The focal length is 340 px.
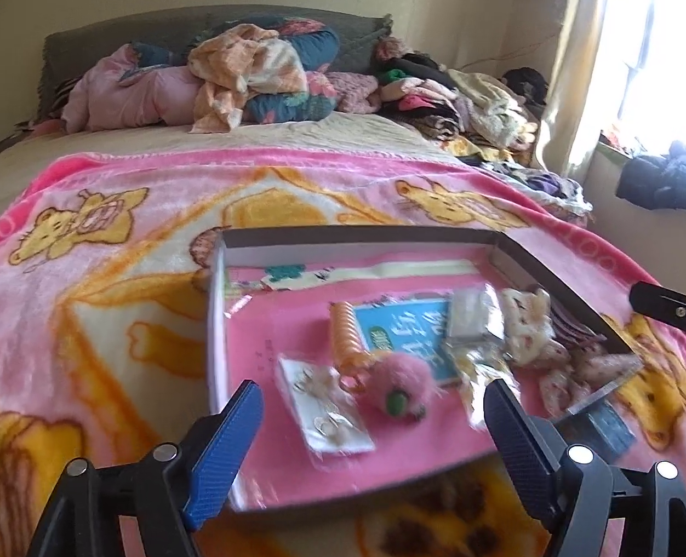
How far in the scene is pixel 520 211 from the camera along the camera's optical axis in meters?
0.532

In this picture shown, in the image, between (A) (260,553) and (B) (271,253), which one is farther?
(B) (271,253)

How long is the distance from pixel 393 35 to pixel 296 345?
2.356 metres

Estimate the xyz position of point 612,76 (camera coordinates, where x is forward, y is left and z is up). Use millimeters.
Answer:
(1157, -1445, 1170)

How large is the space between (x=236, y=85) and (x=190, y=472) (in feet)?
3.674

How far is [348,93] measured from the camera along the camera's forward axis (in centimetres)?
145.5

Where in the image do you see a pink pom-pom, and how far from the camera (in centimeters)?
[399, 384], 16.8 centimeters

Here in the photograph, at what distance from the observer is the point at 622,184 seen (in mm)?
1231

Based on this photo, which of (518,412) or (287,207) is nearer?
(518,412)

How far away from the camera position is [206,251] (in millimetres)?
316

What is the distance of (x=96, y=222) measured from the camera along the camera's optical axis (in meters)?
0.339

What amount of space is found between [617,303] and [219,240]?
0.472 meters

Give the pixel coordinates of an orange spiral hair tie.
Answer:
[346,340]

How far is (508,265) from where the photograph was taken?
34.7 centimetres

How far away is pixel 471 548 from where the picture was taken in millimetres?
120

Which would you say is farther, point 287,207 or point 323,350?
point 287,207

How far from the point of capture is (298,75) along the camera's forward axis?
38.47 inches

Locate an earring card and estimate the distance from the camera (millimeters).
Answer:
(328, 411), 169 millimeters

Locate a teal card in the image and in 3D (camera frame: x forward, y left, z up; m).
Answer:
(410, 329), at (0.248, -0.051, -0.038)

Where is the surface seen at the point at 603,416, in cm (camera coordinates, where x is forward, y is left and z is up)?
(16.3, -17.4, -9.1)

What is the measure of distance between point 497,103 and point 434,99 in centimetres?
34.2

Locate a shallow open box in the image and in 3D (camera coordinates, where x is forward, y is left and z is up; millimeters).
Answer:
[216,334], at (186, 75, -32)
